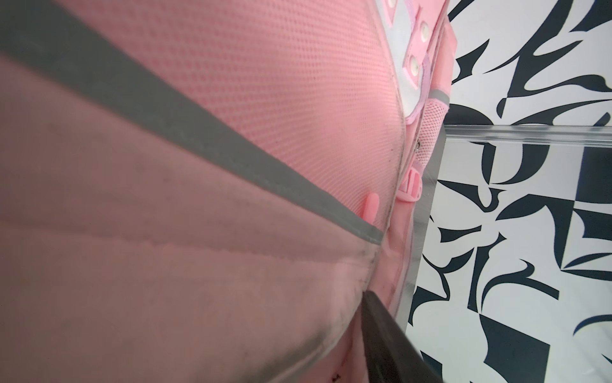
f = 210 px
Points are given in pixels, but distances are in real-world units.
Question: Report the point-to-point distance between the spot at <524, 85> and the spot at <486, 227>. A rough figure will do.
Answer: 14 in

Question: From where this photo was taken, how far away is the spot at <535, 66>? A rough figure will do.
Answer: 16 in

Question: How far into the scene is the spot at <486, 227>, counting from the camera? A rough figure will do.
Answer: 24 in

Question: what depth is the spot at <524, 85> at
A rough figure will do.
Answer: 18 in

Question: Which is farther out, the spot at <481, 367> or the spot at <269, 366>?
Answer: the spot at <481, 367>

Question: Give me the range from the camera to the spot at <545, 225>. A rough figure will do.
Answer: 21 in

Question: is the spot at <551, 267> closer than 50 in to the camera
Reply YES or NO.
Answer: YES

